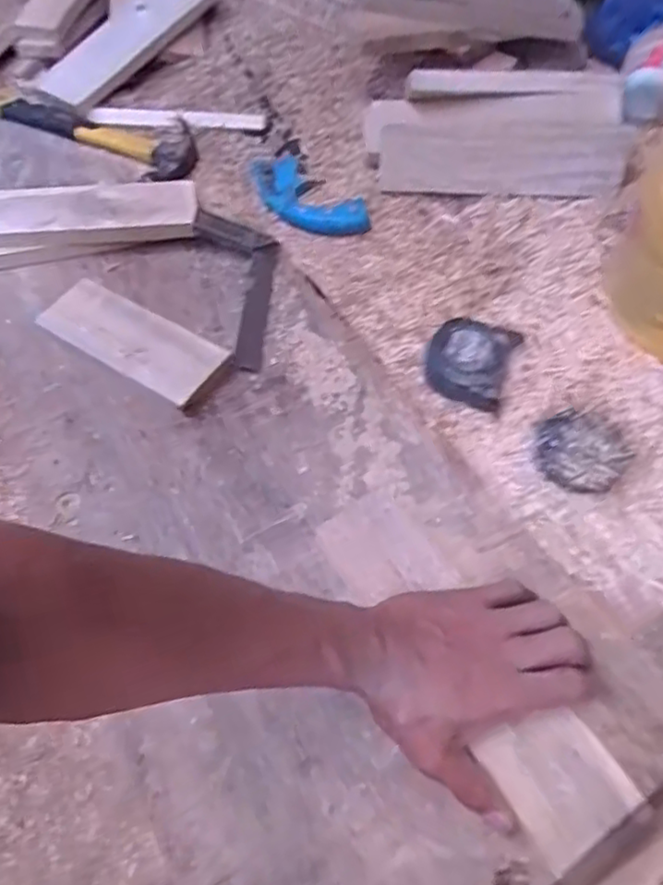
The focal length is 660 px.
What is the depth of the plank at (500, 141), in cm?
74.5
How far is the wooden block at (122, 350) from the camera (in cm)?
65.0
